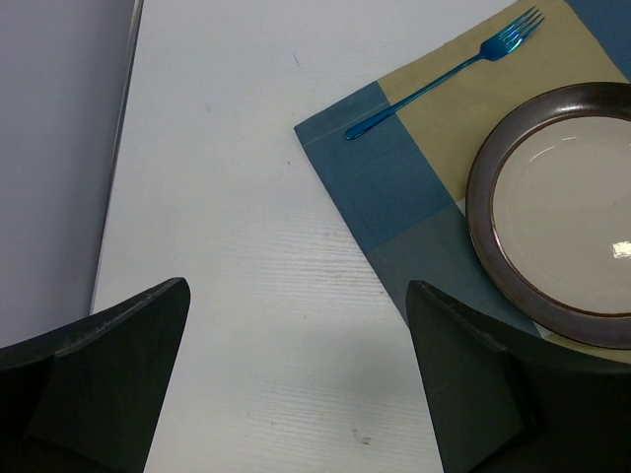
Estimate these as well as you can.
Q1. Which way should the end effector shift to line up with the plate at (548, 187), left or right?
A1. It's right for the plate at (548, 187).

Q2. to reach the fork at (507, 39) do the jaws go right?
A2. Yes.

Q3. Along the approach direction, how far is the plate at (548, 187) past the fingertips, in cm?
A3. 17.0 centimetres or so.

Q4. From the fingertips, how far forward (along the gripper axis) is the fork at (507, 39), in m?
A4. Approximately 0.306 metres.

